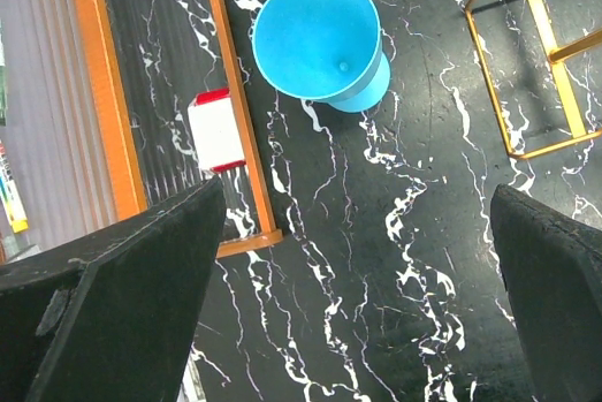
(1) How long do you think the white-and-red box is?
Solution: 0.082m.
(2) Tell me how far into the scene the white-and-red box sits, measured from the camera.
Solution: 0.451m.
